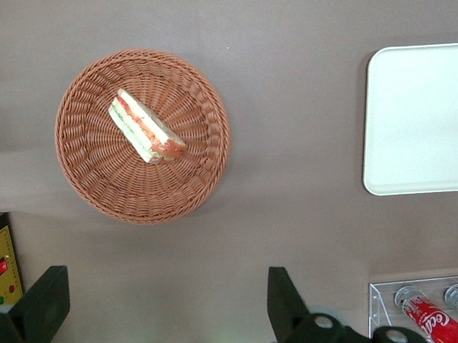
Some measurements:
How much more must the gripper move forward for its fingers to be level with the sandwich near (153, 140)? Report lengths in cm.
The sandwich near (153, 140): 34.6 cm.
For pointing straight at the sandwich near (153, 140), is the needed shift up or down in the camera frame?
The answer is up.
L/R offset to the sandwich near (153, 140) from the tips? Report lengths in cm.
For the sandwich near (153, 140): 4.8 cm to the left.
